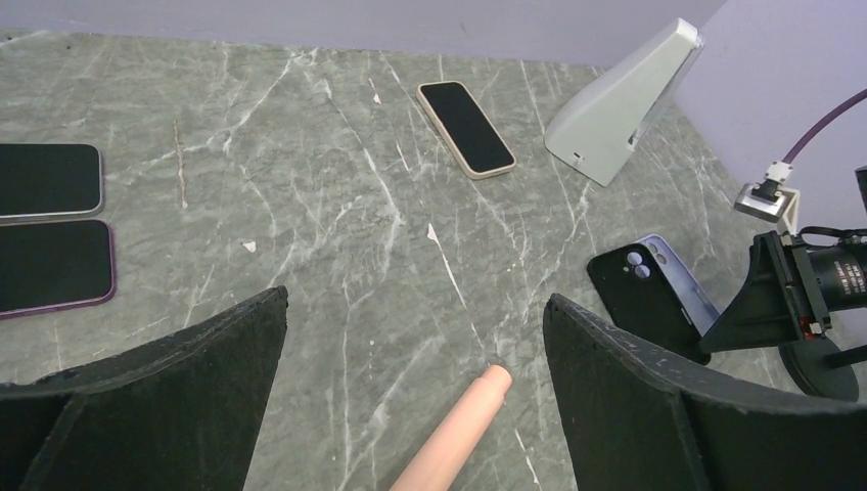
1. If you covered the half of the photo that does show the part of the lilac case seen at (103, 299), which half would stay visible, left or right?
right
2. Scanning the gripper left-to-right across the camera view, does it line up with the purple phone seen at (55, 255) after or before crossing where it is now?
before
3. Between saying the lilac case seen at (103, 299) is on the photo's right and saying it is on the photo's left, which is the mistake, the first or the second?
the first
